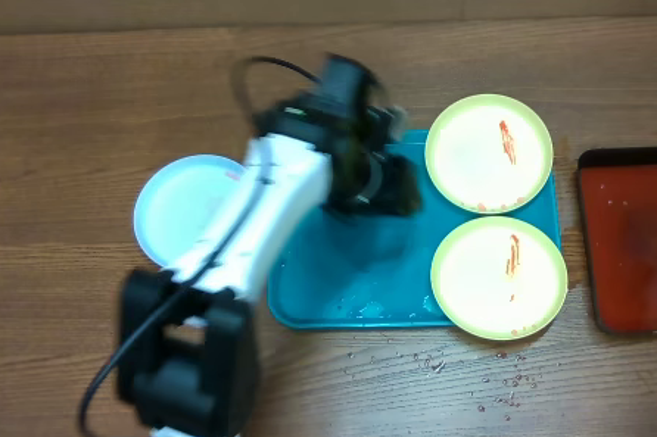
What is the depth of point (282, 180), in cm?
55.6
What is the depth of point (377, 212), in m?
0.77
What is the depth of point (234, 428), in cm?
51.8
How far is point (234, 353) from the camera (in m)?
0.47
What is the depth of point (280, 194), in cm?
54.5
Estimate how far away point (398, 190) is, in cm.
75.2
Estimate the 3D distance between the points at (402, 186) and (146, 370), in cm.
38.2
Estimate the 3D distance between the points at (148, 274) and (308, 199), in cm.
16.8
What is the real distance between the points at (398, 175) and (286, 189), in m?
0.23
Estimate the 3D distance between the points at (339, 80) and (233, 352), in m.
0.32
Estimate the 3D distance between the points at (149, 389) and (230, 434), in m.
0.07
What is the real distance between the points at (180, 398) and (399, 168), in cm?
37.3
